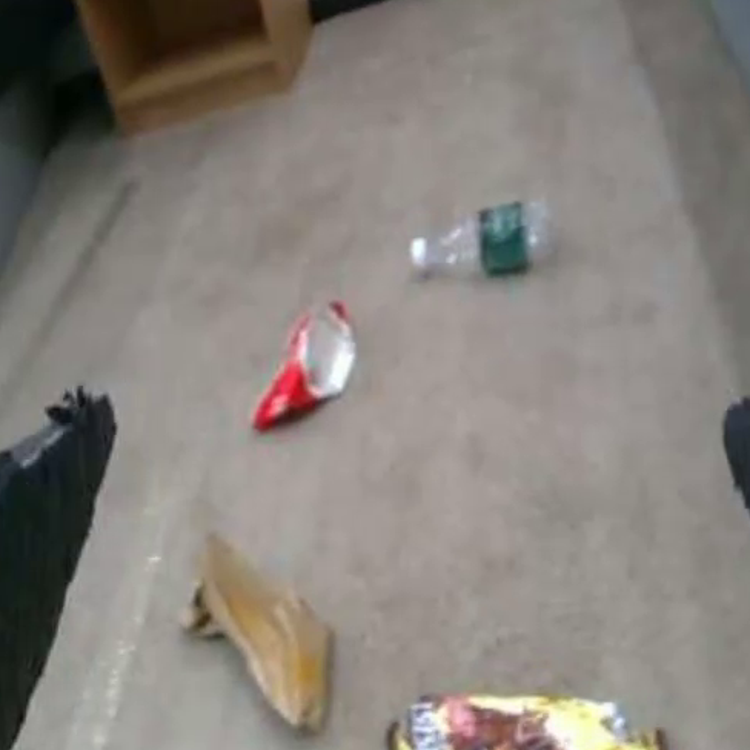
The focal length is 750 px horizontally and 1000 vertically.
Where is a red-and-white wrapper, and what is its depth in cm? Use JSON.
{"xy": [314, 371], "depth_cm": 87.6}
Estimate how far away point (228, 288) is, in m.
1.11
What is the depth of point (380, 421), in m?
0.83
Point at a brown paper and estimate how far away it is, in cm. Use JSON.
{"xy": [268, 620], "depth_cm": 64.1}
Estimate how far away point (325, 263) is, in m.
1.08
